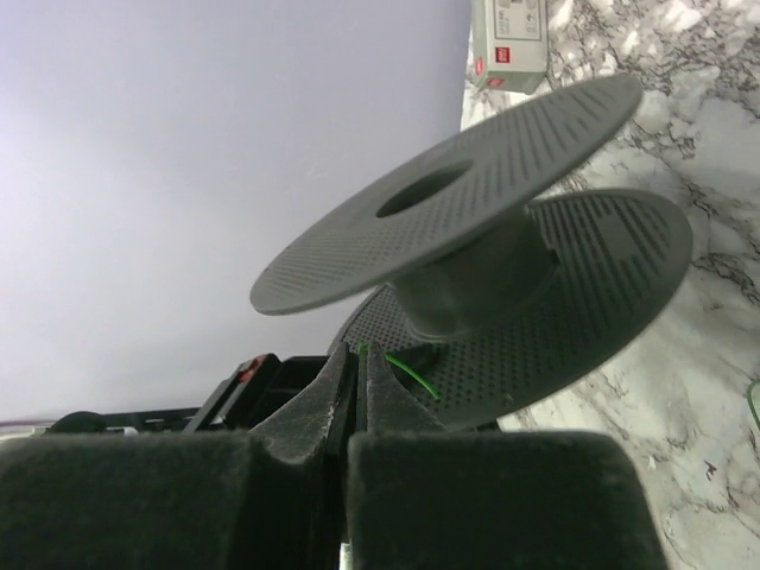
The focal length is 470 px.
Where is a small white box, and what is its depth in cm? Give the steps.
Position in the image: (512, 40)
Edges: (472, 47), (546, 47)
Size in the image = 546 - 472 = 74 px
True size ≈ 6.3 cm
Depth = focal length * true size / size in the image = 470 * 6.3 / 74 = 40.0 cm
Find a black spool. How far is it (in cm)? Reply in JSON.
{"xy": [475, 226], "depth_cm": 13.5}
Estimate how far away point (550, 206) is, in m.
0.27
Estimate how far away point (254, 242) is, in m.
0.75
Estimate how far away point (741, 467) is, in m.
0.22
